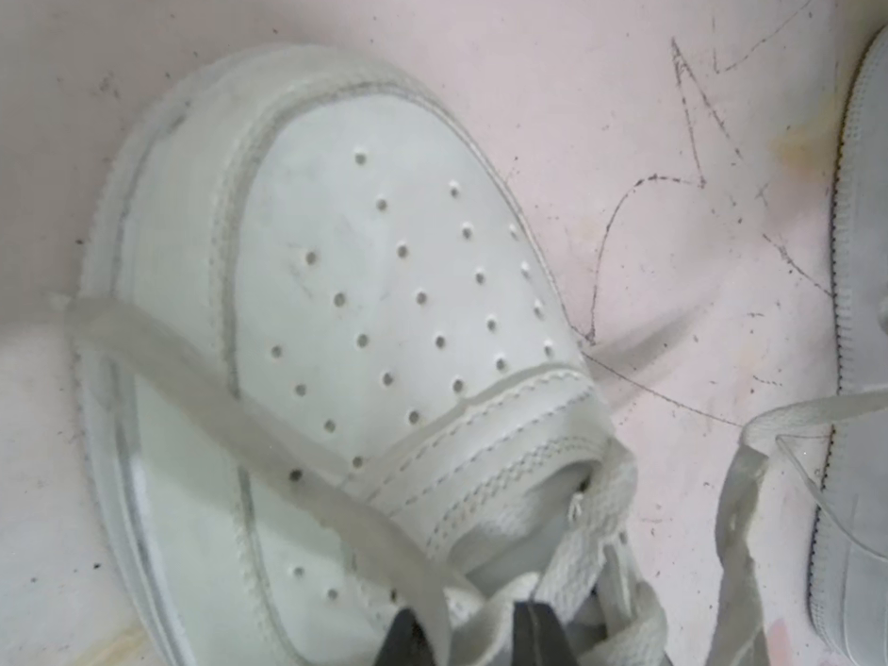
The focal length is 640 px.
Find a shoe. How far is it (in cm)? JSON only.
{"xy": [351, 441], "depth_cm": 10.7}
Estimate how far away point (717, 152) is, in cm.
23.6
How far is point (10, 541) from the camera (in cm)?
13.0
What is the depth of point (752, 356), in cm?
26.0
